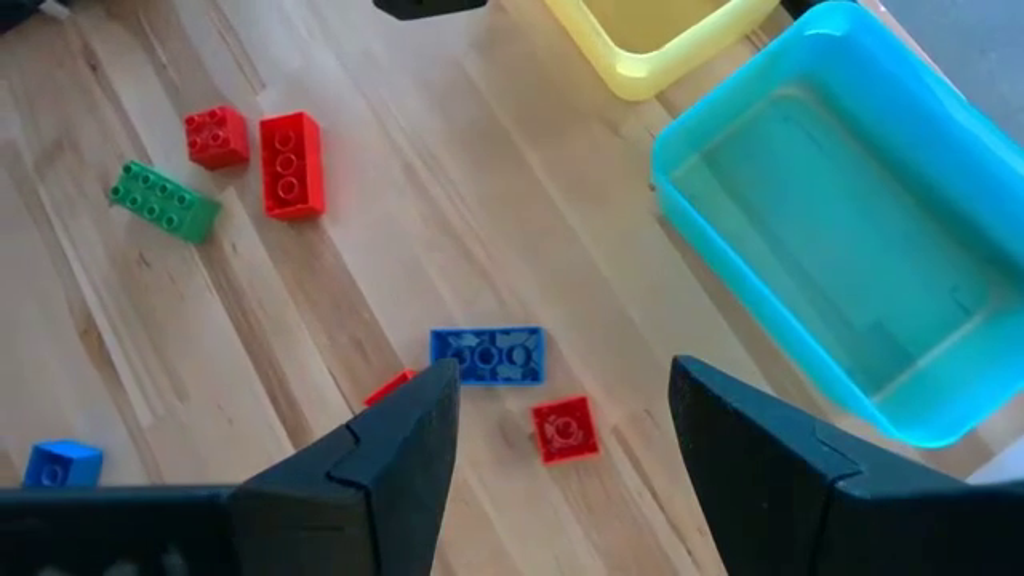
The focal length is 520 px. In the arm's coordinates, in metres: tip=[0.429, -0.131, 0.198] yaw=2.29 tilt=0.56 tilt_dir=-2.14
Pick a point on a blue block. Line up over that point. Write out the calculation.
Blue block: pixel (500, 352)
Where the gripper would land: (600, 380)
Error right in the picture ≈ -0.057 m
Error up in the picture ≈ 0.015 m
Picture right, in the arm's axes = (cos(yaw), sin(yaw)) = (cos(2.29), sin(2.29)) = (-0.659, 0.752)
Picture up, in the arm's axes = (-sin(yaw), cos(yaw)) = (-0.752, -0.659)
Move = error right × picture right + error up × picture up = -0.057 × (-0.659, 0.752) + 0.015 × (-0.752, -0.659) = (0.026, -0.053) m
New position = tip + move = (0.429, -0.131) + (0.026, -0.053) = (0.455, -0.184) m
Length of the move = √(0.026² + (-0.053)²) = 0.059 m
Lined up already (within 0.02 m)? 0.059 ≥ 0.02, so no
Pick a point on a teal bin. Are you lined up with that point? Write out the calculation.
Teal bin: pixel (840, 176)
Where the gripper would land: (600, 380)
Error right in the picture ≈ 0.143 m
Error up in the picture ≈ 0.118 m
Picture right, in the arm's axes = (cos(yaw), sin(yaw)) = (cos(2.29), sin(2.29)) = (-0.659, 0.752)
Picture up, in the arm's axes = (-sin(yaw), cos(yaw)) = (-0.752, -0.659)
Move = error right × picture right + error up × picture up = 0.143 × (-0.659, 0.752) + 0.118 × (-0.752, -0.659) = (-0.183, 0.030) m
New position = tip + move = (0.429, -0.131) + (-0.183, 0.030) = (0.246, -0.101) m
Length of the move = √((-0.183)² + 0.030²) = 0.185 m
Lined up (within 0.02 m)? 0.185 ≥ 0.02, so no
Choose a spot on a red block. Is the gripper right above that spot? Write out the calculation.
Red block: pixel (290, 133)
Where the gripper would land: (600, 380)
Error right in the picture ≈ -0.193 m
Error up in the picture ≈ 0.156 m
Picture right, in the arm's axes = (cos(yaw), sin(yaw)) = (cos(2.29), sin(2.29)) = (-0.659, 0.752)
Picture up, in the arm's axes = (-sin(yaw), cos(yaw)) = (-0.752, -0.659)
Move = error right × picture right + error up × picture up = -0.193 × (-0.659, 0.752) + 0.156 × (-0.752, -0.659) = (0.010, -0.248) m
New position = tip + move = (0.429, -0.131) + (0.010, -0.248) = (0.439, -0.379) m
Length of the move = √(0.010² + (-0.248)²) = 0.248 m
Lined up (within 0.02 m)? 0.248 ≥ 0.02, so no
